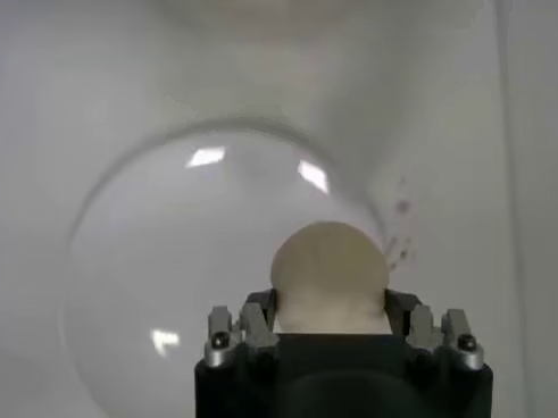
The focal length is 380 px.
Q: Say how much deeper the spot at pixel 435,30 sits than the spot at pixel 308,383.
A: 12.7 inches.
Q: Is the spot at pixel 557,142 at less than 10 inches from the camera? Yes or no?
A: No.
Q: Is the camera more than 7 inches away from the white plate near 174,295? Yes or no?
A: Yes.
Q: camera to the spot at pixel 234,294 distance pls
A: 15.3 inches.
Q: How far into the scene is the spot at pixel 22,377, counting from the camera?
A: 14.3 inches.
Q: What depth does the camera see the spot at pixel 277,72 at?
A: 16.7 inches.
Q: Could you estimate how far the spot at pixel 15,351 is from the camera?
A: 14.4 inches.
